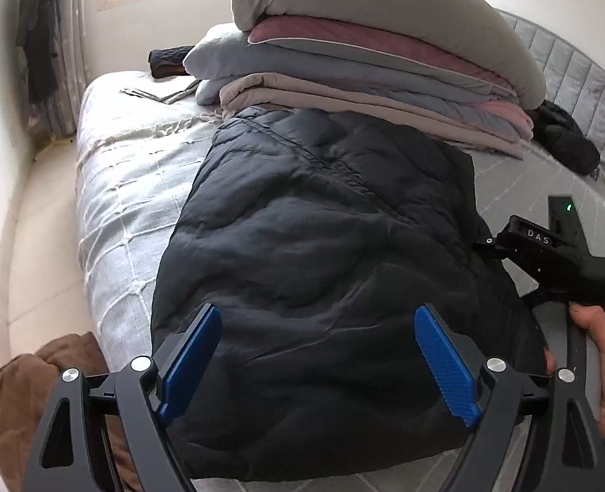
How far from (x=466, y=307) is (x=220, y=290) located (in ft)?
0.48

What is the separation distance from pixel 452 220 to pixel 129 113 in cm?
68.4

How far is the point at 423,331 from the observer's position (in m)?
0.10

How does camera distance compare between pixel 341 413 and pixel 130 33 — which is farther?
pixel 130 33

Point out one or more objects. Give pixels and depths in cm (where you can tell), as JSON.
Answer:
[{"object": "black puffy jacket", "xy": [319, 232], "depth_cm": 15.6}, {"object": "black garment", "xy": [567, 141]}, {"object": "grey checked bedcover", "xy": [129, 191], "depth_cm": 31.9}]

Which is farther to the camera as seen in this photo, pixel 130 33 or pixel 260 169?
pixel 130 33

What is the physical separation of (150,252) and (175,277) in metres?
0.13

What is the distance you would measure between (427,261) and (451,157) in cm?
15.8

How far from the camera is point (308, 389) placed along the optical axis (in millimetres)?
110

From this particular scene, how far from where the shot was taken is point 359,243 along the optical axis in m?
0.15

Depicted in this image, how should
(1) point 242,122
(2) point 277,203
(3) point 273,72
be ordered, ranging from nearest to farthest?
1. (2) point 277,203
2. (1) point 242,122
3. (3) point 273,72

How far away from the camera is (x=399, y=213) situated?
0.18 metres

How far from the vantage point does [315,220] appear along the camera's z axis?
0.16m

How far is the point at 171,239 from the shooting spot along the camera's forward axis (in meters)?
0.18

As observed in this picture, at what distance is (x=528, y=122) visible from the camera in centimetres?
55.9

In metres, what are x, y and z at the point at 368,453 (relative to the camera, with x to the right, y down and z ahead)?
(0.029, 0.098, 0.100)

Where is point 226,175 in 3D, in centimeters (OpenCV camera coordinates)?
(-5.8, -5.3, 20.1)

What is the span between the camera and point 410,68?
0.47 m
